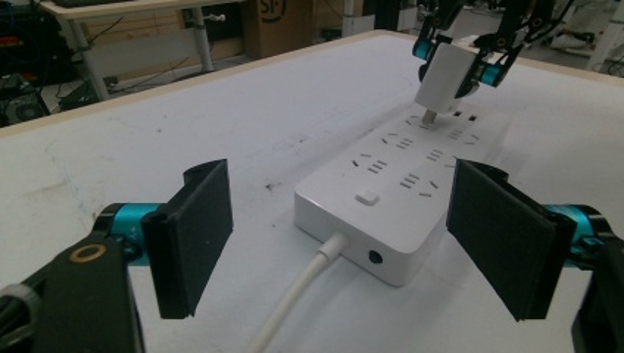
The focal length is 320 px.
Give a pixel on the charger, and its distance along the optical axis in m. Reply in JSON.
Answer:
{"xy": [445, 77], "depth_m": 0.250}

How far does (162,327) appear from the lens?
0.544 ft

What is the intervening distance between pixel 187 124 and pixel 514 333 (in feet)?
1.080

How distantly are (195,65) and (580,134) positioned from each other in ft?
7.990

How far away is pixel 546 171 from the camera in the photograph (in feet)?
0.918

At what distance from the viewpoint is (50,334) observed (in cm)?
4.5

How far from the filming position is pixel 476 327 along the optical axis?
16.7 cm

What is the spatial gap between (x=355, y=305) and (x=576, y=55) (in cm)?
412.0

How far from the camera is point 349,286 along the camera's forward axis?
18.7 centimetres

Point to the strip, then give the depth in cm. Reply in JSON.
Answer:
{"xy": [390, 193], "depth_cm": 20.7}

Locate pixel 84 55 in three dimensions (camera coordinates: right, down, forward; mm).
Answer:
(-1040, -555, 1446)

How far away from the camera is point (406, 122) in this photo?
0.941 feet

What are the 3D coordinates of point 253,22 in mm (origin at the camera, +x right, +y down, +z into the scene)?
(-456, -1201, 2482)

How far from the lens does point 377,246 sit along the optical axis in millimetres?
178

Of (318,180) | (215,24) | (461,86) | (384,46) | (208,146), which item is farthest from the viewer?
(215,24)

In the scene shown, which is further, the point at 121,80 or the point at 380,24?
the point at 121,80

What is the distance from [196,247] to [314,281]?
12.0 centimetres

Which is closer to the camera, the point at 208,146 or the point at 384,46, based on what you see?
the point at 208,146

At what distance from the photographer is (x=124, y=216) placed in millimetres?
79
